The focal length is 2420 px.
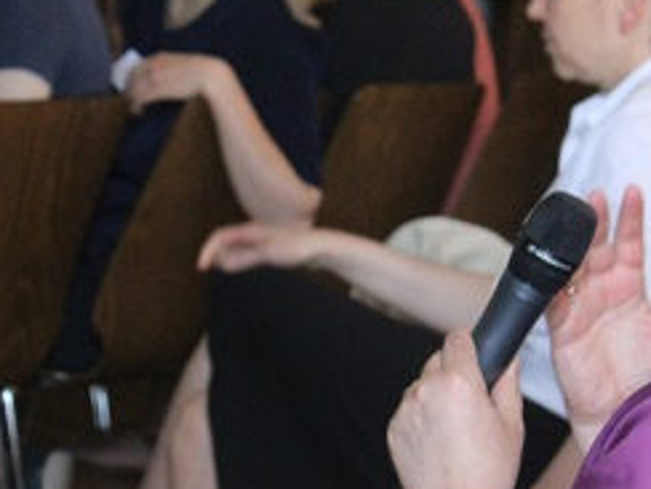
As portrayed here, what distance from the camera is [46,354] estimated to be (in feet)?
12.8

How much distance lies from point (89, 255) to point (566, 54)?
3.50 ft

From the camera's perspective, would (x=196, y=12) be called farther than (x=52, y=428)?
No

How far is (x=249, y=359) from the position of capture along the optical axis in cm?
354

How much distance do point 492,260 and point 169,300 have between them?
65 centimetres

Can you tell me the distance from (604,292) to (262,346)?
47.3 inches

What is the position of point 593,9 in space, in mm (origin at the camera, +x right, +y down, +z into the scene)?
(378, -331, 3427)

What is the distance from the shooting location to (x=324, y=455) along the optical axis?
3.41 metres

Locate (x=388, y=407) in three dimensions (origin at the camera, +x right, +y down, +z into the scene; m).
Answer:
(0.09, 0.22, 3.34)

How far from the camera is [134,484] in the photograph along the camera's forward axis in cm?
496

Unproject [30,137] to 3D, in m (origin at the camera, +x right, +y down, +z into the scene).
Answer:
(-0.43, -0.16, 3.56)

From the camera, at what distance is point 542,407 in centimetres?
326

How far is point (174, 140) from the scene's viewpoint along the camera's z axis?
12.9 ft

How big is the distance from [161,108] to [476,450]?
7.71ft

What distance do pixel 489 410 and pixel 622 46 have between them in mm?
1537

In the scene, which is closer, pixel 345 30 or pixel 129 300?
pixel 129 300

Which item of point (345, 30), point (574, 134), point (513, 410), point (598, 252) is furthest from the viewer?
point (345, 30)

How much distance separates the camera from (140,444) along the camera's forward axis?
505 cm

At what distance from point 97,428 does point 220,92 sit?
1.23m

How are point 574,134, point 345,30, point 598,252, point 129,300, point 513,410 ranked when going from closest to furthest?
1. point 513,410
2. point 598,252
3. point 574,134
4. point 129,300
5. point 345,30

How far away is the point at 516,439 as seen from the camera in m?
1.99

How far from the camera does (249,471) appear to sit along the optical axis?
3513 mm

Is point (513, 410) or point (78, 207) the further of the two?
point (78, 207)
